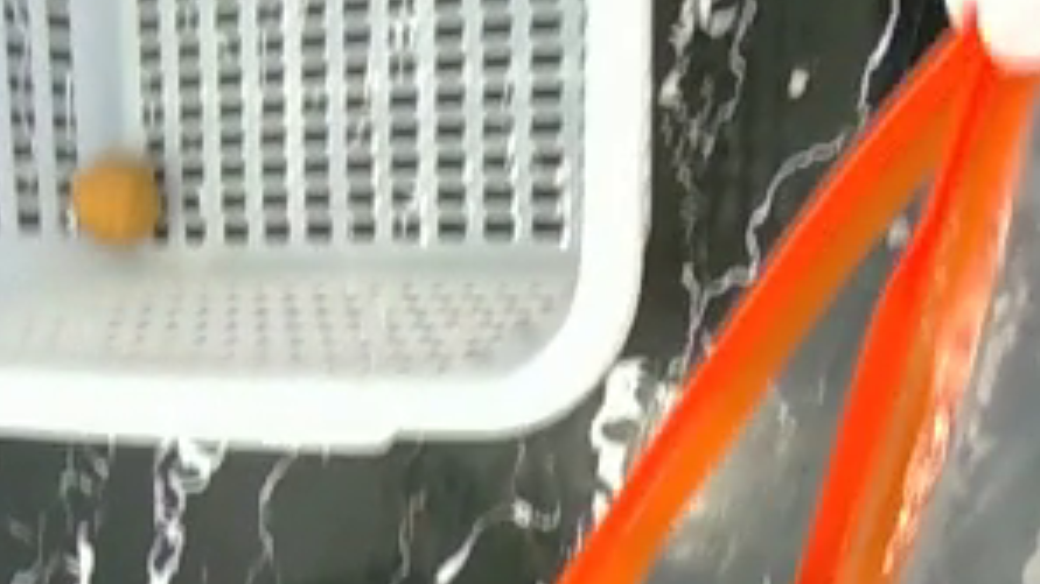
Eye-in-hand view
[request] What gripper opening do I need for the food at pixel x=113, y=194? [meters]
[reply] 0.026 m
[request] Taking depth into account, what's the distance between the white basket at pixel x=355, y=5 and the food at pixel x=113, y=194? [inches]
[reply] 3.8 in
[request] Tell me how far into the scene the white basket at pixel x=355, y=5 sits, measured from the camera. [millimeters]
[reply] 415 mm
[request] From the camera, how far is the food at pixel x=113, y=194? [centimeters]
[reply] 43.0 cm
